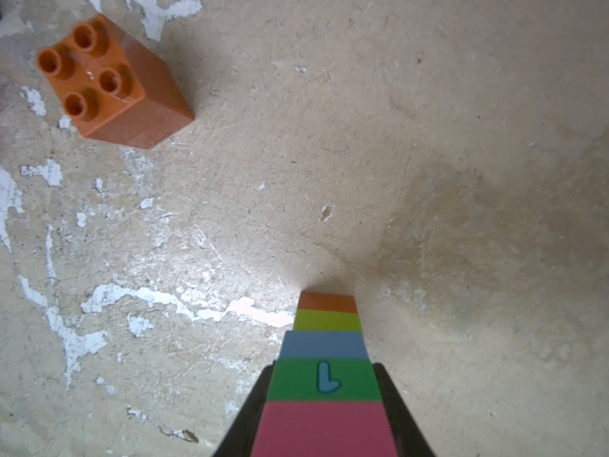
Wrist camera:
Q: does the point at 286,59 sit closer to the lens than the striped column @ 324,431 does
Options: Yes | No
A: No
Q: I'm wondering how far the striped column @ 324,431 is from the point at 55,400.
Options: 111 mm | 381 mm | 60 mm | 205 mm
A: 205 mm
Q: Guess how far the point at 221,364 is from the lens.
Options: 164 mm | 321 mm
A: 164 mm
